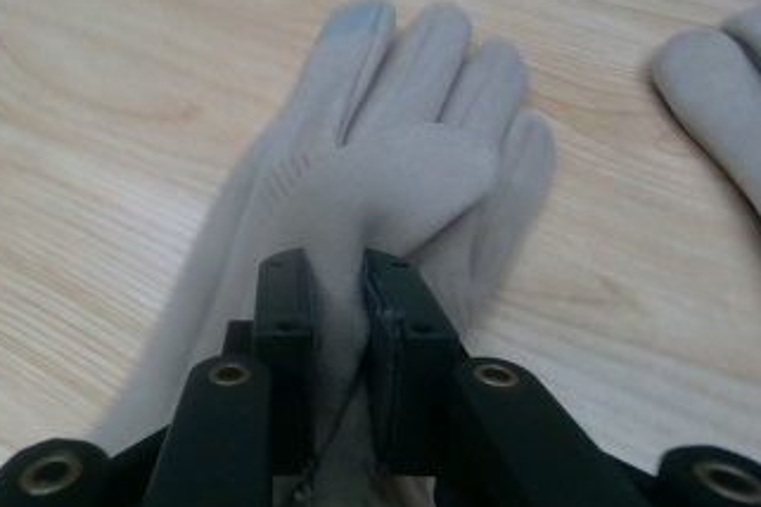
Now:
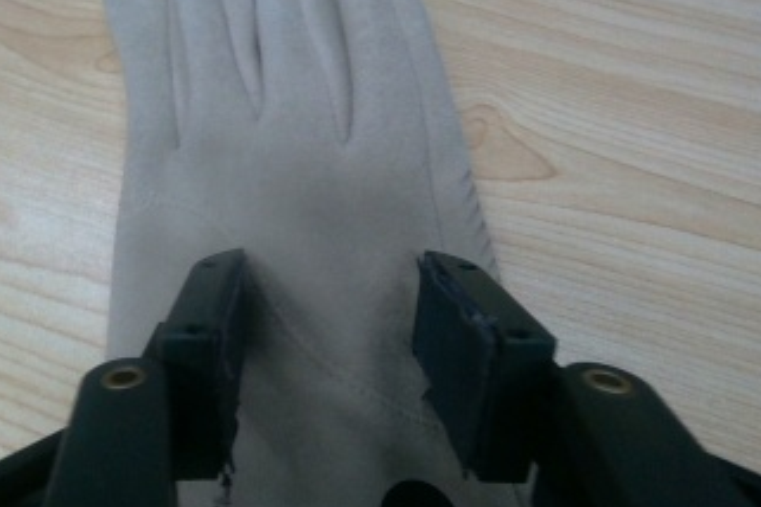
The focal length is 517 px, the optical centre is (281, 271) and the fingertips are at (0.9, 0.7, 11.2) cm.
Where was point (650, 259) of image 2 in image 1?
out of view
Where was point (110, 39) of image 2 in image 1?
[659, 118]
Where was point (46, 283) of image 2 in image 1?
[714, 384]
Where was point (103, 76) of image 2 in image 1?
[669, 158]
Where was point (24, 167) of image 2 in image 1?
[629, 249]
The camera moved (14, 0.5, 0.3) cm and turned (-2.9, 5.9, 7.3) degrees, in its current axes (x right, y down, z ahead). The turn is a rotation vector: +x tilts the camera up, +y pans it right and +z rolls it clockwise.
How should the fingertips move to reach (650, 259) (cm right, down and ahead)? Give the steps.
Same point in image 1: out of view, so can't triangulate
Depth ≈ 12.4 cm
Right of the camera ≈ 9.0 cm
Down from the camera ≈ -0.3 cm
Offset = (right, down, depth) - fingertips = (9.0, -0.3, 12.4) - (0.9, 0.7, 11.2) = (8.1, -1.0, 1.2) cm
Between the fingers? no
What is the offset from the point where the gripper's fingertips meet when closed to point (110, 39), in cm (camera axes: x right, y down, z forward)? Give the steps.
Same point in image 1: (659, 118)
Lens distortion: small
Without the rotation = (659, 118) rotated by (2.9, -5.9, -7.3) degrees = (566, 58)
Disparity in x = 566 - 110 = 456 px
Pixels from centre = 566 - 281 = 285 px
Depth = (focal length · move right - pixels from centre · move ahead) / disparity = (517 · 14 - 285 · 0.3) / 456 = (7238 - 85.5) / 456 = 7152.5 / 456 = 15.7 cm
Right of the camera = (x - centre x) · depth / focal length = (110 - 281) · 15.7 / 517 = -5.2 cm
Down from the camera = (y - centre y) · depth / focal length = (39 - 271) · 15.7 / 517 = -7.0 cm
Offset = (right, down, depth) - fingertips = (-5.2, -7.0, 15.7) - (0.9, 0.7, 11.2) = (-6.1, -7.7, 4.5) cm
Between the fingers? no
